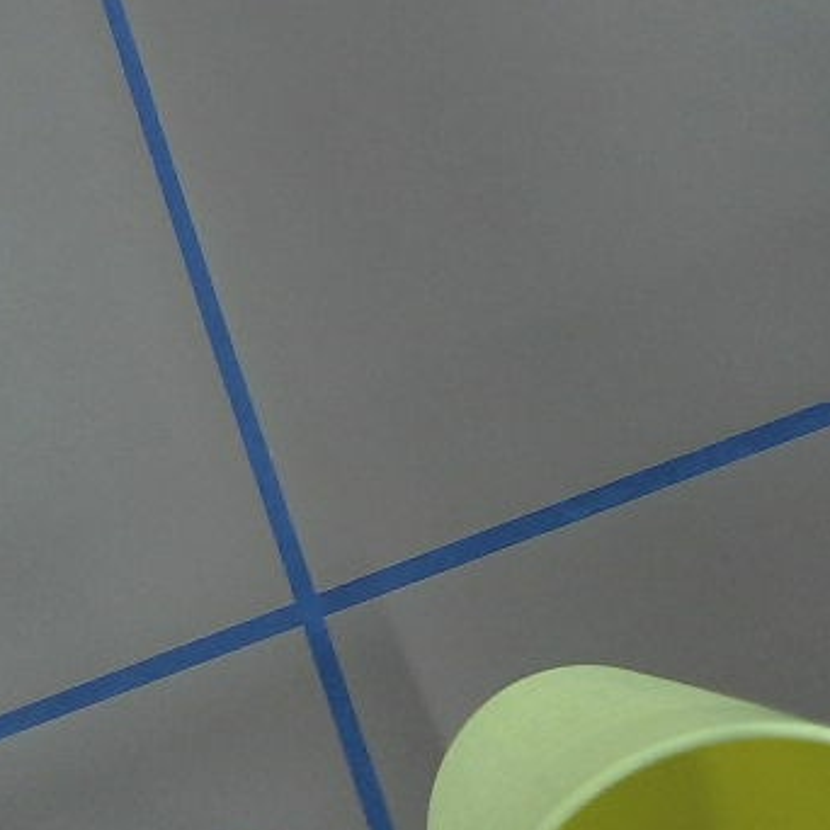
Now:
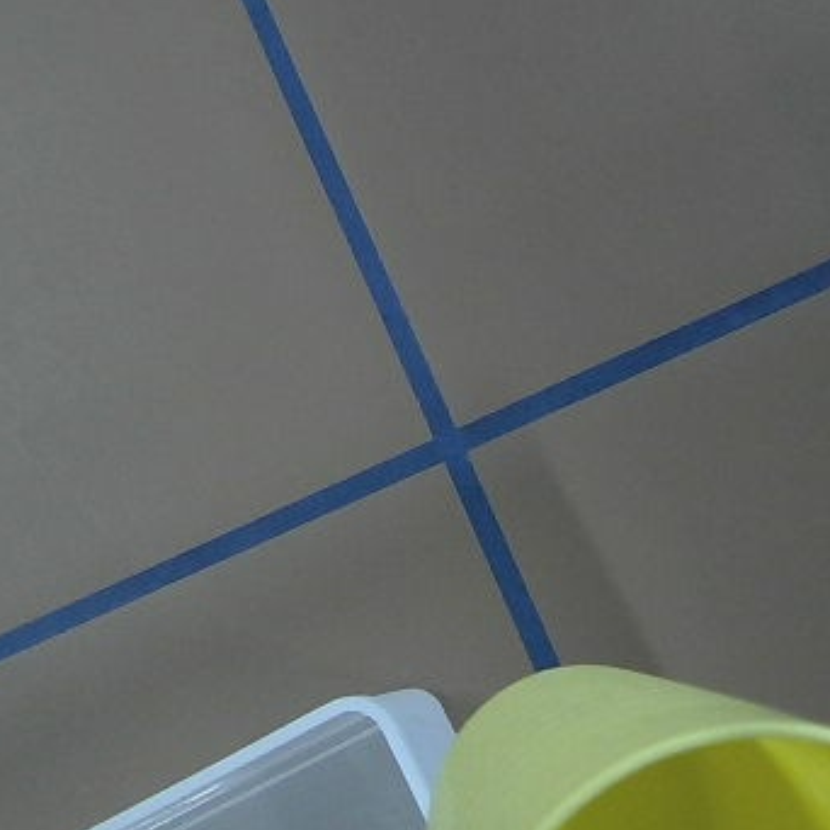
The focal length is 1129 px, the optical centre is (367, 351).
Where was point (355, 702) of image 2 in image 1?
out of view
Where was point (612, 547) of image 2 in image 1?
[449, 719]
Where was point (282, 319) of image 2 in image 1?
[168, 477]
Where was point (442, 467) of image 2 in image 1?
[301, 629]
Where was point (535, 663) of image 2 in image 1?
[370, 825]
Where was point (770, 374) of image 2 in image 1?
[601, 567]
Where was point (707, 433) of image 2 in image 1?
[541, 617]
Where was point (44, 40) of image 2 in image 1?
out of view
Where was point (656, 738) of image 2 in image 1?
on the gripper
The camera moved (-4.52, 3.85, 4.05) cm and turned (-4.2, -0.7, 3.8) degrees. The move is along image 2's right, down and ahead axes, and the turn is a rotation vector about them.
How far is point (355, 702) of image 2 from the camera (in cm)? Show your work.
Same point in image 1: out of view, so can't triangulate
Depth by eye ~ 33.9 cm
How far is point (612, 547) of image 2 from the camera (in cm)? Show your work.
Same point in image 1: (449, 719)
Lens distortion: small
Without the rotation = (449, 719) rotated by (4.2, 0.7, -3.8) degrees = (482, 623)
Parallax in x = 482 - 612 = -130 px
Pixels from centre = 482 - 367 = 115 px
Depth = (focal length * move right - pixels from centre * move ahead) / parallax = (1129 * (-4.52) - 115 * 4.05) / (-130) = (-5103.08 - 465.75) / (-130) = -5568.83 / (-130) = 42.8 cm
